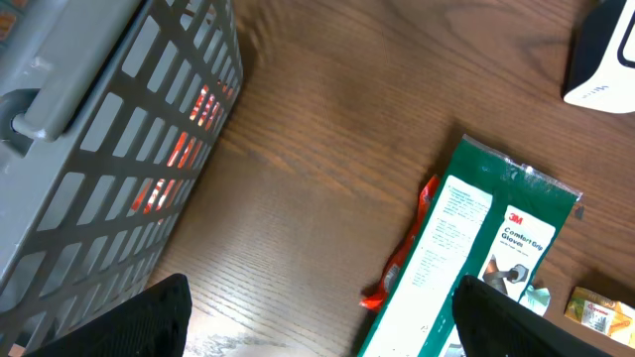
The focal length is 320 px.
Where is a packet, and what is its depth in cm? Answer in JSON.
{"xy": [501, 206], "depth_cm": 33.0}
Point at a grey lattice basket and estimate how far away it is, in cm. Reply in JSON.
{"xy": [95, 184], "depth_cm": 14.9}
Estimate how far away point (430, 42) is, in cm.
38.8
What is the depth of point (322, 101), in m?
0.377
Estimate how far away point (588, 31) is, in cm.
37.1
